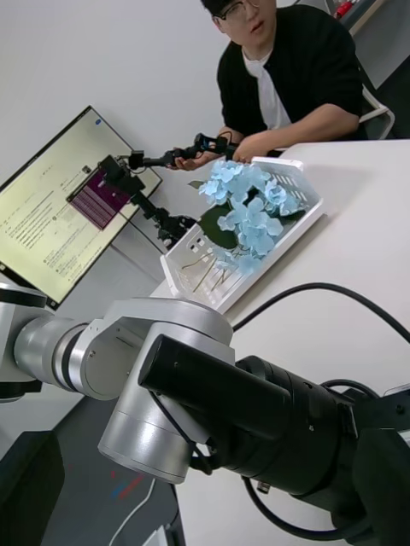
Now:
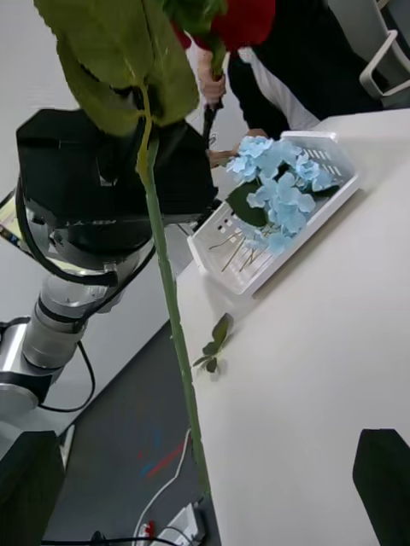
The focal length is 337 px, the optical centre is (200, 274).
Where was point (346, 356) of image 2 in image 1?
[310, 375]
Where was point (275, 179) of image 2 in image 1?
[245, 203]
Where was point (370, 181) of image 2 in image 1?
[333, 207]
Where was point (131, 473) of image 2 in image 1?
[100, 497]
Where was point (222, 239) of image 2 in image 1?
[195, 258]
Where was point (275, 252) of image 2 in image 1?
[245, 273]
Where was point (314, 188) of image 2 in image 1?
[282, 213]
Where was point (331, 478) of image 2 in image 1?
hidden
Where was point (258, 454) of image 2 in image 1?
[226, 474]
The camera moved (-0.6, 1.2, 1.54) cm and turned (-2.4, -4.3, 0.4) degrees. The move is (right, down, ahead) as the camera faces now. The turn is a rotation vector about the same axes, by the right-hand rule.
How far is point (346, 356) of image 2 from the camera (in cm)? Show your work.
Same point in image 1: (310, 375)
Lens distortion: small
Without the rotation = (310, 375) rotated by (2.4, 4.3, -0.4) degrees = (338, 362)
Parallax in x = 338 - 346 = -8 px, too small to triangulate
Depth ~ 44.9 cm
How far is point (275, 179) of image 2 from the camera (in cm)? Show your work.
Same point in image 1: (245, 203)
Lens distortion: small
Without the rotation = (245, 203) rotated by (2.4, 4.3, -0.4) degrees = (271, 187)
Parallax in y = 187 - 179 = 8 px, too small to triangulate
Depth ~ 74.6 cm
